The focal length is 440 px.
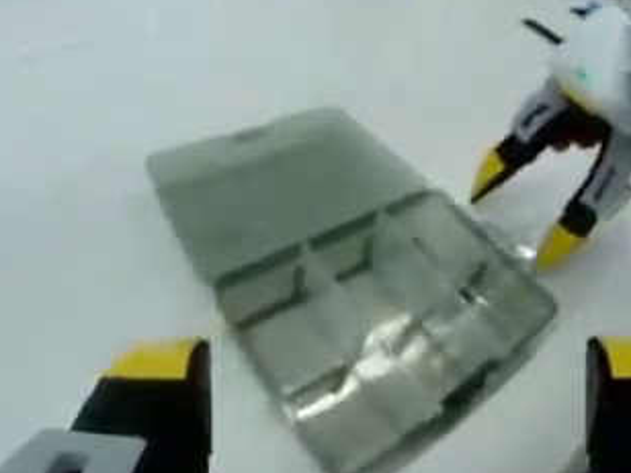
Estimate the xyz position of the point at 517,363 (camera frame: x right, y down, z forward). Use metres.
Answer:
(0.127, 0.088, 0.256)

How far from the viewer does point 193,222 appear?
269 mm

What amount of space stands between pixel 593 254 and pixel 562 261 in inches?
1.49

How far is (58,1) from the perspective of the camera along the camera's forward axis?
1.590ft

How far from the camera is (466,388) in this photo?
0.204 metres

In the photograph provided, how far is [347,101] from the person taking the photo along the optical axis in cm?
40.9

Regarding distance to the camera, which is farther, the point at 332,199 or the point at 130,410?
the point at 332,199

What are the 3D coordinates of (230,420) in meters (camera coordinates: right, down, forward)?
(-0.049, 0.101, 0.219)

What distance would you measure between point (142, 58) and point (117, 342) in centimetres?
31.4

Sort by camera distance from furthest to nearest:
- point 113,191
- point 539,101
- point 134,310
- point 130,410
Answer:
point 113,191
point 539,101
point 134,310
point 130,410

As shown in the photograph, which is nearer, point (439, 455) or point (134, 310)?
point (439, 455)

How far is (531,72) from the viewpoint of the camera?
52.1 cm

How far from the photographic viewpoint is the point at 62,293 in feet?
0.808

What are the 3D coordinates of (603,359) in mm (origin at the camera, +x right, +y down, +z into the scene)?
(71, 35, 91)

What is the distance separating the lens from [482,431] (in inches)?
8.92

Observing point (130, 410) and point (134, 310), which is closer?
point (130, 410)

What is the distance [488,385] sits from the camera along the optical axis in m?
0.245

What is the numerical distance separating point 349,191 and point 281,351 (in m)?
0.128

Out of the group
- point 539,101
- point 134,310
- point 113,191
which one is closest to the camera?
point 134,310

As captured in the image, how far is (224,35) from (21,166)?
28.0cm

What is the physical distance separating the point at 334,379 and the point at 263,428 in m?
0.051

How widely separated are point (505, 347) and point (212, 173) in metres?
0.223

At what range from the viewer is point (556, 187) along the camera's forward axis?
0.371 metres
